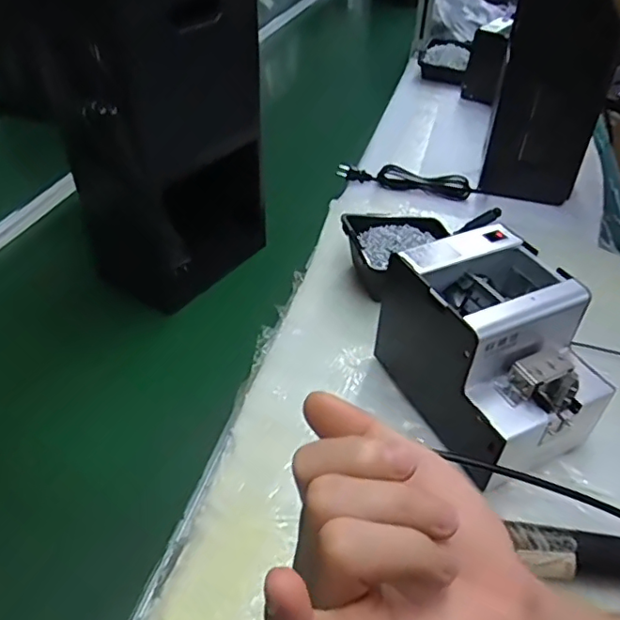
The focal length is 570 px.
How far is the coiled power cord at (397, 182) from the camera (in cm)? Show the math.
Edges: (337, 169), (475, 190)
Physical size ≈ 22.0 cm
Apparent size = sqrt((475 - 337)^2 + (190 - 169)^2) = 140 px
Depth = focal length * physical size / apparent size = 570 * 22.0 / 140 = 89.6 cm
